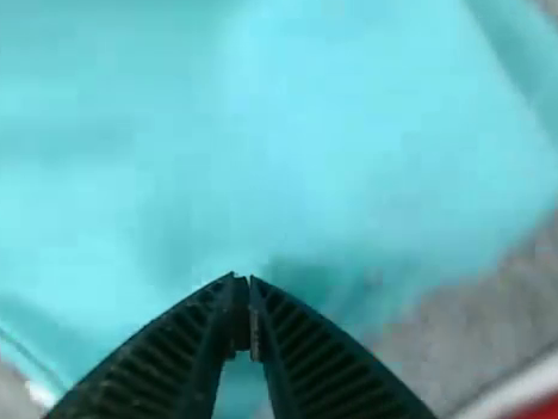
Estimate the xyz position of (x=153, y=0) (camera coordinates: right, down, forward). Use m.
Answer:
(-0.030, -0.050, 0.131)

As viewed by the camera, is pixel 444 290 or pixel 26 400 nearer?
pixel 444 290

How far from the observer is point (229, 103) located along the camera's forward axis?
0.464 feet

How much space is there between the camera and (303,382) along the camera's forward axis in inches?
3.82

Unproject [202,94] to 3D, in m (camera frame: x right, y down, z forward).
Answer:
(-0.020, -0.030, 0.141)

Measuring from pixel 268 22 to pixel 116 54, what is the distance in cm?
3.9

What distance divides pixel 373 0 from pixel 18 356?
0.157 meters

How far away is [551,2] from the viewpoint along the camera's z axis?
127 mm

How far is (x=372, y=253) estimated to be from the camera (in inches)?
6.17

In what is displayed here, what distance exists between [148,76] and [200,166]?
0.088ft

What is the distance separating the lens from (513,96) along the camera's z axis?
137 millimetres

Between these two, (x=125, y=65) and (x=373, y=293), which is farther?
(x=373, y=293)

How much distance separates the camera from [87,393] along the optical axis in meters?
0.093

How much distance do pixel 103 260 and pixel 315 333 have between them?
82mm

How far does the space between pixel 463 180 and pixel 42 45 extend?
115 mm

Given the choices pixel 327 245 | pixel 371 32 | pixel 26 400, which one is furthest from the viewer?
pixel 26 400

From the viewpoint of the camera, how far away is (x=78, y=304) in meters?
0.172

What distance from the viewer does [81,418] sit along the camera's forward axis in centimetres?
8.7

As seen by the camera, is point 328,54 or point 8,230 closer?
point 328,54

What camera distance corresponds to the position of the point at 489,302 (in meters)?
0.164

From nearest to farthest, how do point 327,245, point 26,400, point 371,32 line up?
point 371,32
point 327,245
point 26,400

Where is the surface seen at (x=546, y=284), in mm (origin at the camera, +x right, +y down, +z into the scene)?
(79, 22, 161)

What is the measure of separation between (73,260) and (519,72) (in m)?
0.135
